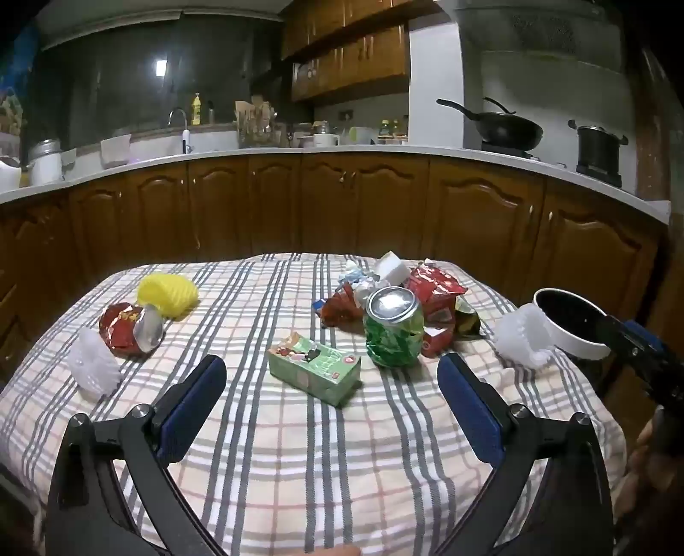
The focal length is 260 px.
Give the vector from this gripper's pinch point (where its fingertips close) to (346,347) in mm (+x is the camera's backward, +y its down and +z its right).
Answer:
(-178, 44, 19)

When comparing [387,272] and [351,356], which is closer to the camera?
[351,356]

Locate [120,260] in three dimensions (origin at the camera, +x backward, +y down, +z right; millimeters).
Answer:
(-1069, -110, -1110)

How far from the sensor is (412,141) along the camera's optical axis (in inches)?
47.49

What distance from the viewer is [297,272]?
0.492 m

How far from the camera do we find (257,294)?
1.376ft

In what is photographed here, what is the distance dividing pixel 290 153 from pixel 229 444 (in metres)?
1.583

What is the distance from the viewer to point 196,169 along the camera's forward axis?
117.7 cm

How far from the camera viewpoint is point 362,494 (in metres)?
0.143

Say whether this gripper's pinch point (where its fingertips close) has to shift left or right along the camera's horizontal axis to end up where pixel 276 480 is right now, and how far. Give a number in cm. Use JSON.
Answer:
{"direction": "left", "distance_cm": 4.1}

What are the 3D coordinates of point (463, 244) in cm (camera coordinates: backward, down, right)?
(-86.4, -13.1, 48.1)

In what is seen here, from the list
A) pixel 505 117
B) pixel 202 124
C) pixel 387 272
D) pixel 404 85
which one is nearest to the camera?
pixel 387 272

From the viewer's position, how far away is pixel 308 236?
5.431ft

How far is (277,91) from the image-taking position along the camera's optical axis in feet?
5.992

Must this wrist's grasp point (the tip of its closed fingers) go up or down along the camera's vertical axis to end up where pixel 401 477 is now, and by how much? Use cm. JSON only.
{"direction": "down", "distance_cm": 11.4}

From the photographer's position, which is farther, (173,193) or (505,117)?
(173,193)

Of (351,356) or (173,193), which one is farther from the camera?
(173,193)

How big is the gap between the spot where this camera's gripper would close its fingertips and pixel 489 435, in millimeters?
87

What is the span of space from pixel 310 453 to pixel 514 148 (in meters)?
1.161

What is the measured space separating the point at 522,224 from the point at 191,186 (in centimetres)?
148.3

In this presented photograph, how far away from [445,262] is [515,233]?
37.1cm

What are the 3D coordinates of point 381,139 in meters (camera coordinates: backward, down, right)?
(-1.431, -0.866, 0.315)

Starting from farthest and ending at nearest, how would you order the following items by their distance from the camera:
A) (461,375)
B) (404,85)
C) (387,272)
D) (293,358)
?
(404,85), (387,272), (293,358), (461,375)

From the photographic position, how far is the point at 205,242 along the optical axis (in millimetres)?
1351

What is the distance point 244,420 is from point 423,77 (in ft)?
5.039

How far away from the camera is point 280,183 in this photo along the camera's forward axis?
58.89 inches

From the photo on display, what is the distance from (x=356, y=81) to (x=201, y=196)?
117.1 centimetres
